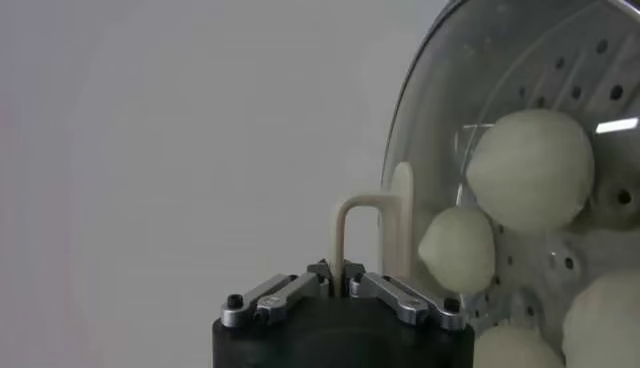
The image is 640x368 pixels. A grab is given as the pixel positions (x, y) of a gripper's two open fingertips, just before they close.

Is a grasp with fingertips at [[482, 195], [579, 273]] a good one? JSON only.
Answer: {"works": false, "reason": "slips"}

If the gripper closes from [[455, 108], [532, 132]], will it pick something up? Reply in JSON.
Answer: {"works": false, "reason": "finger_hits_object"}

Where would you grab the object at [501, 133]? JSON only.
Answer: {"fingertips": [[525, 239], [546, 96]]}

